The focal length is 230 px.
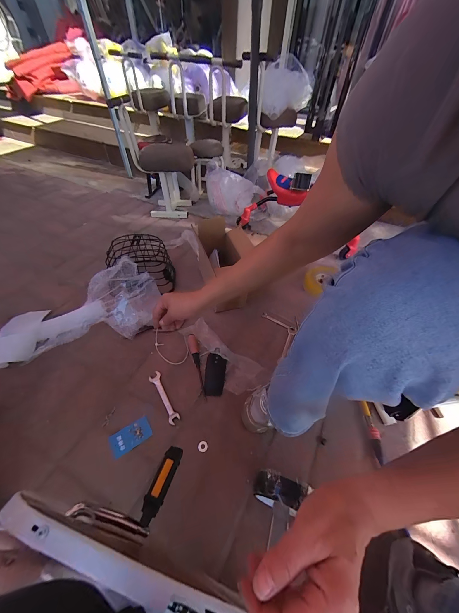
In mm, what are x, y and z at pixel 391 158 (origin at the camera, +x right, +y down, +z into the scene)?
(118, -108, 169)

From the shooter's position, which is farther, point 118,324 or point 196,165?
point 196,165

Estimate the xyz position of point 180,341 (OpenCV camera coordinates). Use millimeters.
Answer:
(-150, 107, 706)

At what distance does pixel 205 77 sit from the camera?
1351 mm

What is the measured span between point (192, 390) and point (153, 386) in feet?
0.342

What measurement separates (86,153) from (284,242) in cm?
216.0

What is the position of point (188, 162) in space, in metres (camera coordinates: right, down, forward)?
(-0.222, -0.771, 1.242)

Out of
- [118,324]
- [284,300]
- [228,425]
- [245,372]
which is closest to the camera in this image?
[228,425]

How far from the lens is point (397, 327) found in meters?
0.155

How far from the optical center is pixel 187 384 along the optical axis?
2.083ft

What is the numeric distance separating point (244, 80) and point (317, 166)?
78.3cm

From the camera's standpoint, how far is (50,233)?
1.062 m

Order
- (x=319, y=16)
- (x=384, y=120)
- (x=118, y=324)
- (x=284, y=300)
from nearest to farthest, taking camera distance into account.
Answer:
(x=384, y=120) < (x=118, y=324) < (x=284, y=300) < (x=319, y=16)

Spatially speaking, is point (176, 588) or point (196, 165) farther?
point (196, 165)

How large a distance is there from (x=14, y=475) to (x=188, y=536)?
15.20 inches

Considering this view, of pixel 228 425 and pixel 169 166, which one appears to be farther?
pixel 169 166

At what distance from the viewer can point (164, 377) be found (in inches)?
25.35

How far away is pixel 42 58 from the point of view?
1670 millimetres

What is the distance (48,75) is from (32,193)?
50.70 inches

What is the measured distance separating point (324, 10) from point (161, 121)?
1383mm

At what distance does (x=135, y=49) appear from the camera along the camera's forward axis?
137.0 centimetres

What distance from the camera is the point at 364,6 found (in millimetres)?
885

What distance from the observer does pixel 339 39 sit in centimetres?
95.8
